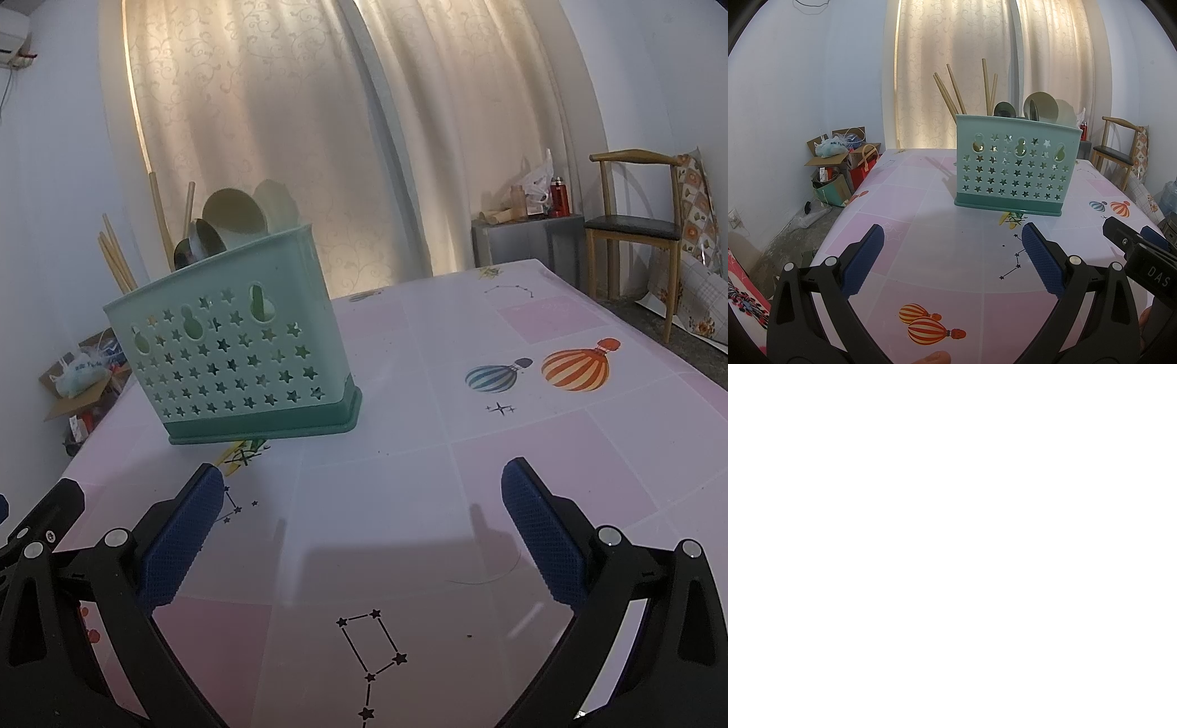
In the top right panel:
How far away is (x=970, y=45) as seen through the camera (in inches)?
49.06

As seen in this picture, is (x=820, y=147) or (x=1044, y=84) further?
(x=1044, y=84)

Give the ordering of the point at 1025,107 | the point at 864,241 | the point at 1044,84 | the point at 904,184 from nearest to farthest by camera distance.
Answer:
the point at 864,241 → the point at 1025,107 → the point at 904,184 → the point at 1044,84

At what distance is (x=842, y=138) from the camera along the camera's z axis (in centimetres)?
108.2

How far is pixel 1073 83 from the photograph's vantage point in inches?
51.23

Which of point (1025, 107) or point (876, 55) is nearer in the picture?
point (1025, 107)

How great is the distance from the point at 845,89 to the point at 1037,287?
165.6 cm

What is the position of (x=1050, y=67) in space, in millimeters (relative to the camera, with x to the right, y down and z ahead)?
(953, -1088, 1234)

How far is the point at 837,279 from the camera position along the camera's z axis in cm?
5.2

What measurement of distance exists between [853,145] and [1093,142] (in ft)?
7.649

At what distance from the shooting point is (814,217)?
0.886 metres

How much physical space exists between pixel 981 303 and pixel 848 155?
1.236 meters

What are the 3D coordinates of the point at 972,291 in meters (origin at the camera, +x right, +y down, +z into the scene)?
(0.019, 0.113, 0.144)

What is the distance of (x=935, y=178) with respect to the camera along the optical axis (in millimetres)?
374

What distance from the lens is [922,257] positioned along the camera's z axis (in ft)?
0.604

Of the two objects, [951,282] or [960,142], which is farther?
[960,142]

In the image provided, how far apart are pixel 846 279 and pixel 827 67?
1765 mm

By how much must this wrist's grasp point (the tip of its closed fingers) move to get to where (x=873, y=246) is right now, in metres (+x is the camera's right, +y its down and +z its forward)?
(-0.047, 0.006, -0.043)

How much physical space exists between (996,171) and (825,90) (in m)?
1.679

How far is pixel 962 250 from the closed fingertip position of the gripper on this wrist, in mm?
84

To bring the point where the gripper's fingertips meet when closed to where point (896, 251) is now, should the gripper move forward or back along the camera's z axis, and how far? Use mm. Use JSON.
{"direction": "forward", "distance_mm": 59}

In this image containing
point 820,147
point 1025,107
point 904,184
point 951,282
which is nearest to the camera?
point 951,282

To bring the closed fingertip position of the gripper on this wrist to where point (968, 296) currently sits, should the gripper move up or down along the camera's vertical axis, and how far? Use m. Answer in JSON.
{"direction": "down", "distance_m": 0.081}

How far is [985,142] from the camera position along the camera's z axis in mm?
230

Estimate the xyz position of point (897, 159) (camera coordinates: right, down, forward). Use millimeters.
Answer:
(-164, -53, 488)

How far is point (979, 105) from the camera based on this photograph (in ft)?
5.013

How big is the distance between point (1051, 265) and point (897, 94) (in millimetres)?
1701
